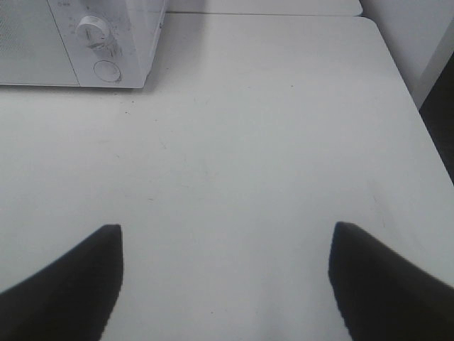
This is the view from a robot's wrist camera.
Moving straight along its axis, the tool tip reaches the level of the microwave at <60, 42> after 39.1 centimeters.
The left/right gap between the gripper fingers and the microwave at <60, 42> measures 20.8 centimeters left.
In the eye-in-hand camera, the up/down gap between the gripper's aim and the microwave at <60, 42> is 4.4 centimeters up.
